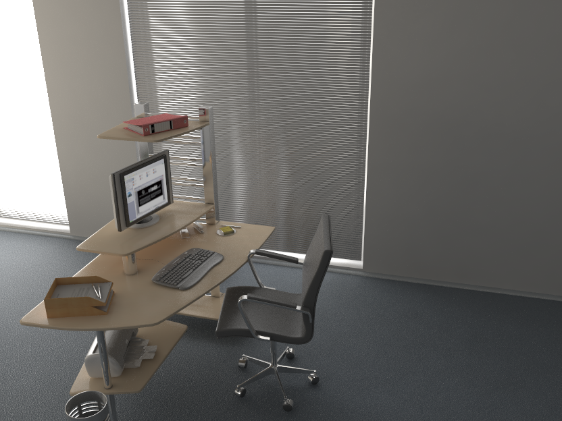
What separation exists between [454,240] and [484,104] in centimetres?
109

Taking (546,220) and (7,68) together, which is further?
(7,68)

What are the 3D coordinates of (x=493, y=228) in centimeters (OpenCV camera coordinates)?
(162, 14, 455)

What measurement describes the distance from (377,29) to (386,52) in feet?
0.57

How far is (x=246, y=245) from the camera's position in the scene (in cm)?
390

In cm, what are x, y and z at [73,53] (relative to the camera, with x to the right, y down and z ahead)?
(-172, -131, 498)

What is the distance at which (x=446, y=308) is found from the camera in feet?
14.8

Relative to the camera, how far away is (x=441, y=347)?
4.08m

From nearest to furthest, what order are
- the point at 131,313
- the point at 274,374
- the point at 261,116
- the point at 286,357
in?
the point at 131,313
the point at 274,374
the point at 286,357
the point at 261,116

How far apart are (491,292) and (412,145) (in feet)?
4.42

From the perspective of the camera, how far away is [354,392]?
3678 millimetres

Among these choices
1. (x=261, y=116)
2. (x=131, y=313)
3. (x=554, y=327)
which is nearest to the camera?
(x=131, y=313)

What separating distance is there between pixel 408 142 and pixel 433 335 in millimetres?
1425

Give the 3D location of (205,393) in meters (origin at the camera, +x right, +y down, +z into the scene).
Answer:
(-0.47, 1.12, 3.69)

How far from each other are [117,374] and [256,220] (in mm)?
2105

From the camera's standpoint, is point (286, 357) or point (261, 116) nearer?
point (286, 357)

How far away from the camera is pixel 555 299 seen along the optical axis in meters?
4.60

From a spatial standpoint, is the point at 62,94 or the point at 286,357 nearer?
the point at 286,357

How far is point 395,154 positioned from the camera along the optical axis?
4.55 m

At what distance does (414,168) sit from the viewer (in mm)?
4545

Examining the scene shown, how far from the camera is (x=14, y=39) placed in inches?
209

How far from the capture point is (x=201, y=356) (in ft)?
13.2

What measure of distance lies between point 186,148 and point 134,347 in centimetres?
200
